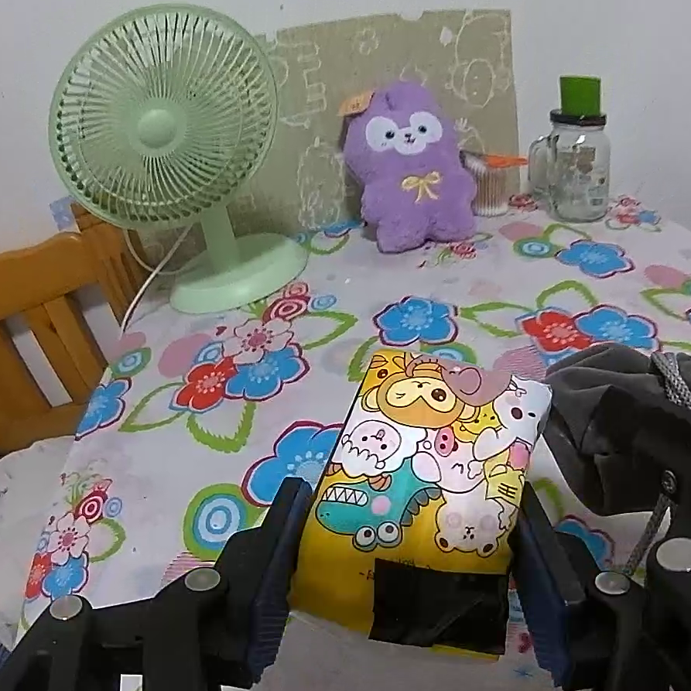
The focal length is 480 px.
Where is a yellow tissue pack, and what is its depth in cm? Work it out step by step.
Pixel: (421, 484)
Edges: (324, 475), (513, 522)
Apparent size = sqrt((513 - 324)**2 + (522 - 475)**2) = 195 px
Real size ~ 4.5 cm
Depth = focal length * real size / apparent size = 480 * 4.5 / 195 = 11.1 cm
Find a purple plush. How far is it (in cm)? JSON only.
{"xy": [399, 148], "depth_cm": 50.9}
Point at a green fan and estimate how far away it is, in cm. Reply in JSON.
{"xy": [163, 114], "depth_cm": 32.0}
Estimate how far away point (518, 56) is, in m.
0.56
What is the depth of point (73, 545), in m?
0.26
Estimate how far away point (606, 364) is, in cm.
13.6
